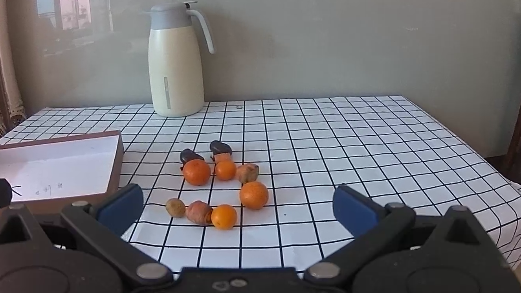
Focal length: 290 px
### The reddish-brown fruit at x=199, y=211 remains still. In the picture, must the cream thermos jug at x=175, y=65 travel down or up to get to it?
down

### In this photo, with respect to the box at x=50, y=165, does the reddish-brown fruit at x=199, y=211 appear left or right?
right

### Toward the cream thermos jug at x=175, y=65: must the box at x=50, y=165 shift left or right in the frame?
right

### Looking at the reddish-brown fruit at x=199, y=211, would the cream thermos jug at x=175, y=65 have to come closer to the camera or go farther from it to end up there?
closer

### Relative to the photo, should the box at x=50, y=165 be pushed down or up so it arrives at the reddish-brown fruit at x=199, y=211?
down

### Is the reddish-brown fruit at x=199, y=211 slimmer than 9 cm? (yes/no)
yes

